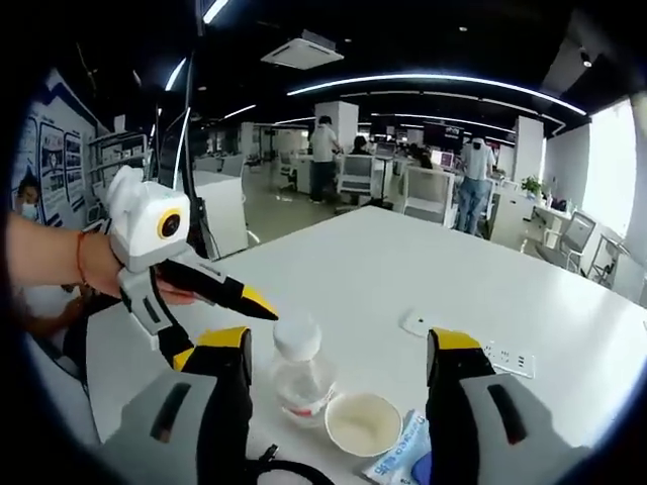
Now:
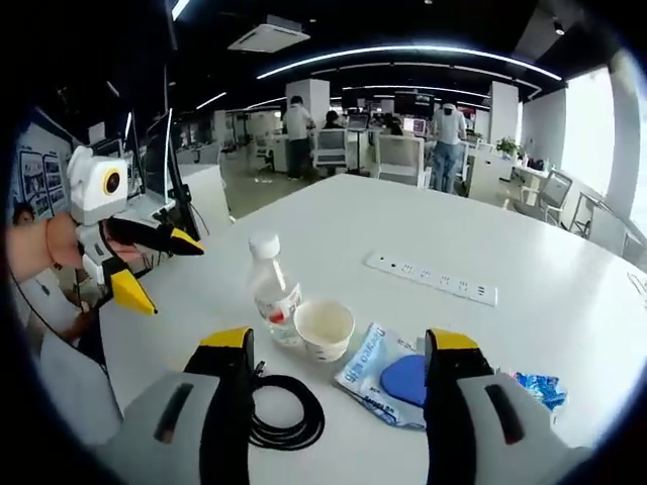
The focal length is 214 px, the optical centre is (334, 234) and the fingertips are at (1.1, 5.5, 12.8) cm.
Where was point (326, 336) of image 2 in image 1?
[361, 441]
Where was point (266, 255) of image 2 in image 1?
[304, 356]
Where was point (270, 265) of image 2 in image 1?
[305, 364]
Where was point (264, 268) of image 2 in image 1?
[296, 366]
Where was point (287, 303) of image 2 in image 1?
[319, 403]
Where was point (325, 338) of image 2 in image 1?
[360, 444]
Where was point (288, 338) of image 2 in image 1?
[310, 424]
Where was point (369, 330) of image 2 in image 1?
[408, 420]
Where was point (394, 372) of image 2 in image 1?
[430, 462]
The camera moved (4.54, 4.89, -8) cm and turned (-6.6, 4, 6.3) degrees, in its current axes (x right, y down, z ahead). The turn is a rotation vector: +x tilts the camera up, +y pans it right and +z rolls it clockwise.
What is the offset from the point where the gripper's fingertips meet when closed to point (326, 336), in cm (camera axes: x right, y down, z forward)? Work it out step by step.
Match in image 1: (361, 441)
Lens distortion: too large to triangulate
Estimated depth ≈ 21.8 cm
Right of the camera ≈ -1.0 cm
Down from the camera ≈ 11.4 cm
From the fingertips = (right, down, depth) − fingertips = (-1.0, 11.4, 21.8) − (1.1, 5.5, 12.8) = (-2.1, 5.9, 9.0) cm
Is that point where the fingertips would close? no
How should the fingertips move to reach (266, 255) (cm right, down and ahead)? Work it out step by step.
Match in image 1: (304, 356)
Lens distortion: too large to triangulate
Estimated depth ≈ 20.8 cm
Right of the camera ≈ -6.9 cm
Down from the camera ≈ 2.1 cm
From the fingertips = (right, down, depth) − fingertips = (-6.9, 2.1, 20.8) − (1.1, 5.5, 12.8) = (-8.0, -3.4, 8.0) cm
Is that point where the fingertips would close? no
